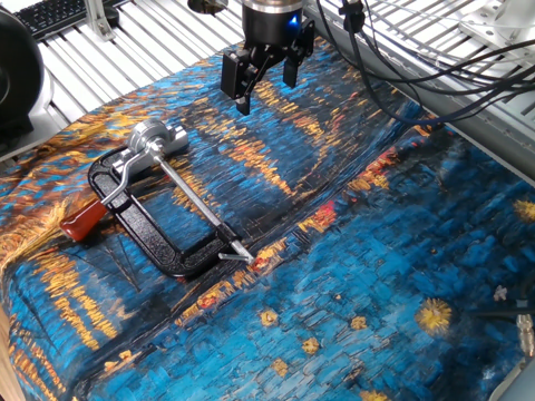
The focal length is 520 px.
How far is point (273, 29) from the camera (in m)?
0.61
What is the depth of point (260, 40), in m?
0.63
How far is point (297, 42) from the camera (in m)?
0.72
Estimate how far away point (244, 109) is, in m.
0.71
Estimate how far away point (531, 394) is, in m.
0.36
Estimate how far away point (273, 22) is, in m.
0.61
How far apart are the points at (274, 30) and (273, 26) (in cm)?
0.6
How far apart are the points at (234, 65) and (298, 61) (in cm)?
12.2
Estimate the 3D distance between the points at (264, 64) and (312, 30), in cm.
9.1
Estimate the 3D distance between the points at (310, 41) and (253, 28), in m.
0.12
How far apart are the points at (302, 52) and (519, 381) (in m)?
0.50
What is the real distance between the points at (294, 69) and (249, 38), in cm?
11.4
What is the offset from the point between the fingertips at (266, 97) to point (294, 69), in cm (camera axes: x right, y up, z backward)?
3.9, 3.7, 1.2
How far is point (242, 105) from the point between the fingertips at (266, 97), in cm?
5.5
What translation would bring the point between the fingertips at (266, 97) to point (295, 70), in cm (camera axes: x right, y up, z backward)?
4.1, 3.6, 1.2
